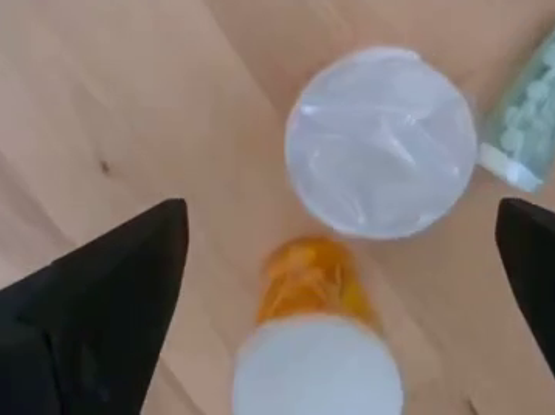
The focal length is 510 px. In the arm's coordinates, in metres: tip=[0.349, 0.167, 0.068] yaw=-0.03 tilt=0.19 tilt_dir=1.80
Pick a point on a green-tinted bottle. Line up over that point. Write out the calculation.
Green-tinted bottle: at (549, 90)
Going straight down, the gripper lands at: (354, 204)
Offset right in the image ≈ 0.066 m
Offset up in the image ≈ 0.023 m
Image right, in the arm's axes = (cos(yaw), sin(yaw)) = (cos(-0.03), sin(-0.03)) = (1.000, -0.030)
Image up, in the arm's axes = (-sin(yaw), cos(yaw)) = (0.030, 1.000)
Move = offset right * image right + offset up * image up = 0.066 * (1.000, -0.030) + 0.023 * (0.030, 1.000) = (0.067, 0.021) m
Target = tip + move = (0.349, 0.167) + (0.067, 0.021) = (0.416, 0.188) m
Length of the move = sqrt(0.067^2 + 0.021^2) = 0.070 m
Lined up already (within 0.02 m)? 0.070 >= 0.02, so no
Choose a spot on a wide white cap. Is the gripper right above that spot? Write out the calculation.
Wide white cap: at (379, 161)
Going straight down, the gripper lands at: (354, 204)
Offset right in the image ≈ 0.006 m
Offset up in the image ≈ 0.011 m
Image right, in the arm's axes = (cos(yaw), sin(yaw)) = (cos(-0.03), sin(-0.03)) = (1.000, -0.030)
Image up, in the arm's axes = (-sin(yaw), cos(yaw)) = (0.030, 1.000)
Move = offset right * image right + offset up * image up = 0.006 * (1.000, -0.030) + 0.011 * (0.030, 1.000) = (0.006, 0.011) m
Target = tip + move = (0.349, 0.167) + (0.006, 0.011) = (0.355, 0.178) m
Length of the move = sqrt(0.006^2 + 0.011^2) = 0.013 m
Lined up (within 0.02 m)? 0.013 < 0.02, so yes
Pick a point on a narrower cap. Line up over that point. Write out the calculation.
Narrower cap: at (317, 332)
Going straight down, the gripper lands at: (354, 204)
Offset right in the image ≈ -0.009 m
Offset up in the image ≈ -0.034 m
Image right, in the arm's axes = (cos(yaw), sin(yaw)) = (cos(-0.03), sin(-0.03)) = (1.000, -0.030)
Image up, in the arm's axes = (-sin(yaw), cos(yaw)) = (0.030, 1.000)
Move = offset right * image right + offset up * image up = -0.009 * (1.000, -0.030) + (-0.034) * (0.030, 1.000) = (-0.010, -0.034) m
Target = tip + move = (0.349, 0.167) + (-0.010, -0.034) = (0.339, 0.133) m
Length of the move = sqrt((-0.010)^2 + (-0.034)^2) = 0.035 m
Lined up already (within 0.02 m)? 0.035 >= 0.02, so no
